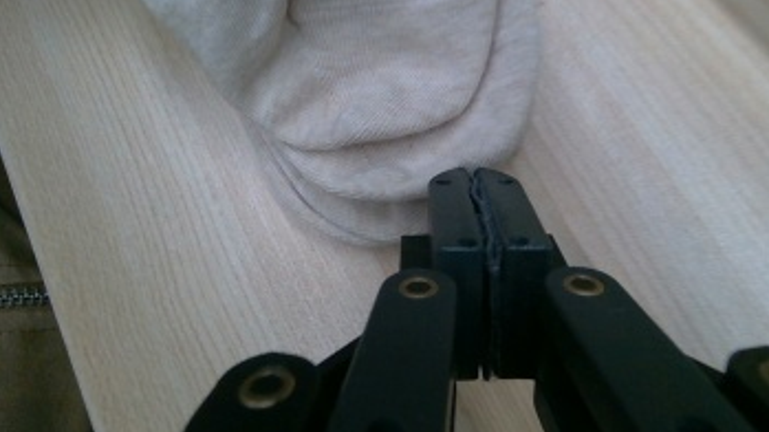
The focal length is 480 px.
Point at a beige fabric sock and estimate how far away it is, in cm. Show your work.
Pixel: (349, 14)
Endpoints: (210, 76), (534, 76)
Apparent size = 534 - 210 = 324 px
Physical size ~ 6.7 cm
Depth = focal length * physical size / apparent size = 480 * 6.7 / 324 = 9.9 cm
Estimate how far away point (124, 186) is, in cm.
13.6
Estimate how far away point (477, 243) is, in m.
0.07
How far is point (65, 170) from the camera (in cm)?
13.9
